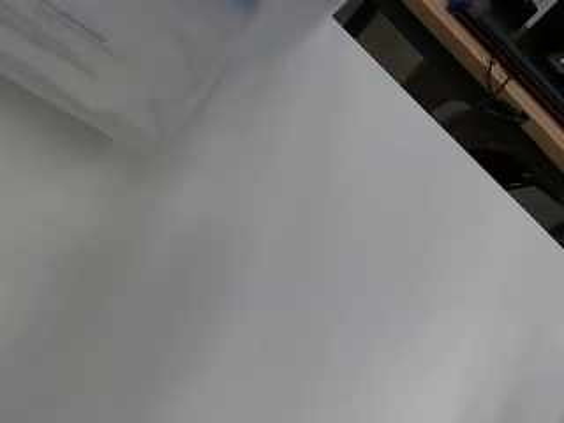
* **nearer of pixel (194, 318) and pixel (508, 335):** Pixel (194, 318)
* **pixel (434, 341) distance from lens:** 40 cm
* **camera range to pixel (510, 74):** 105 cm
